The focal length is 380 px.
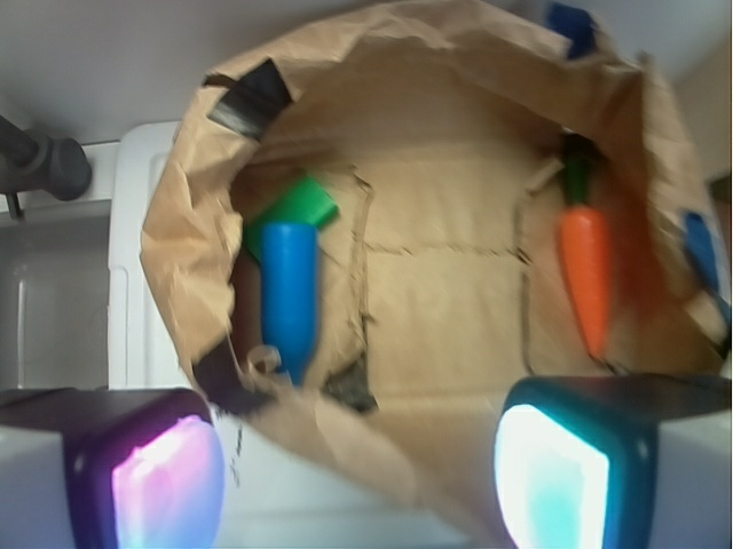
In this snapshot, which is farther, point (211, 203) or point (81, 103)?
point (81, 103)

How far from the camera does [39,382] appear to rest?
0.297m

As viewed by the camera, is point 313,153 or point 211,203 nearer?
point 211,203

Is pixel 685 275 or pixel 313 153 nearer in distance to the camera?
pixel 685 275

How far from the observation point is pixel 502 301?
0.241 meters

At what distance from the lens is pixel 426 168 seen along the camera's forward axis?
0.255 metres

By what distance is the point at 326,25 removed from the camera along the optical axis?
0.174m

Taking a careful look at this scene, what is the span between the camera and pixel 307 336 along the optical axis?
0.211 meters

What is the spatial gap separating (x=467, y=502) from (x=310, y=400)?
0.163m

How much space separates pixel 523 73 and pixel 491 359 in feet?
0.537

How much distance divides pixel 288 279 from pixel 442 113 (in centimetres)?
14.7

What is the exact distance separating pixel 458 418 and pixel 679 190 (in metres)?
0.164

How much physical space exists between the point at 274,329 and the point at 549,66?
19.5 centimetres

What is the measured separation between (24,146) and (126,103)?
0.246 feet

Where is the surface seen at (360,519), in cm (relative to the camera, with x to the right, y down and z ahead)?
(0.7, 14.6, 22.3)

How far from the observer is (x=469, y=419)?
0.748 feet

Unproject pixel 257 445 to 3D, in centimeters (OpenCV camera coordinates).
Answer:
(-5.6, 10.2, 23.0)

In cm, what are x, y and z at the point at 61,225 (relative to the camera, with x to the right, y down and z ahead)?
(-23.0, -4.3, 28.8)

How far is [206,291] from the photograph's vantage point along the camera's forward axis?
0.450 feet

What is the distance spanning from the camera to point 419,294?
0.793ft

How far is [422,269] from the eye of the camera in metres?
0.244
